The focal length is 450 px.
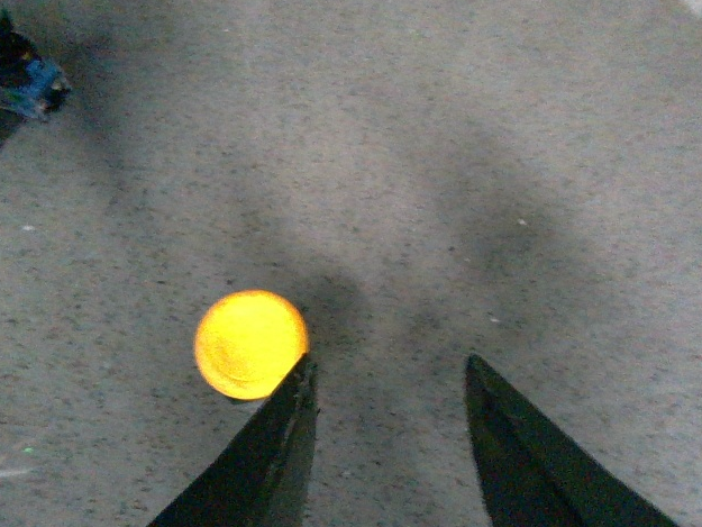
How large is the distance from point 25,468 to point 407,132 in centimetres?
25.4

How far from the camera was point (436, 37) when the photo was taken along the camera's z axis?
0.309 meters

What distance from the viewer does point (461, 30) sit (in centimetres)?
31.4

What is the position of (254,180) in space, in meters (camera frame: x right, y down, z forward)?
(-0.055, -0.048, 0.258)

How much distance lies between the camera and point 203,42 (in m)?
0.300

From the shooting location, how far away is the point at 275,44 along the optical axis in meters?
0.304

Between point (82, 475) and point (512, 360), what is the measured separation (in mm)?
202

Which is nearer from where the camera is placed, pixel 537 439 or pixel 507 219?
pixel 537 439

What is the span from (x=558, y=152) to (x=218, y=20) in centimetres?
24.4

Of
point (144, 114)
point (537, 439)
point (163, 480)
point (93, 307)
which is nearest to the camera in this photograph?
point (537, 439)

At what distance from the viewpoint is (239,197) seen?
25.2 centimetres

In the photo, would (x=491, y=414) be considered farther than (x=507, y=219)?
No

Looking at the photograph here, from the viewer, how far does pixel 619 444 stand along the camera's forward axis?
0.678 feet

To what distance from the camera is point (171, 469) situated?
19.3cm

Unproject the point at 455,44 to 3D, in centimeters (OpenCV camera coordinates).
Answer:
(7.2, -15.1, 30.8)

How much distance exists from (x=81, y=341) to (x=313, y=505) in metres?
0.133

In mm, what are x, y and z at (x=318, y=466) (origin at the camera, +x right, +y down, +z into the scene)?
(-14, 90, 197)

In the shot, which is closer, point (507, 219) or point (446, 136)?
point (507, 219)

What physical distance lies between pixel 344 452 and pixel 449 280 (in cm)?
10.0

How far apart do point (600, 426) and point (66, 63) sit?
369 mm

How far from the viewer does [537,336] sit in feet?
0.742

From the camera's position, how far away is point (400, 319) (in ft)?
0.733

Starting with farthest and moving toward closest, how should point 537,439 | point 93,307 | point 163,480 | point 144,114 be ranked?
point 144,114, point 93,307, point 163,480, point 537,439
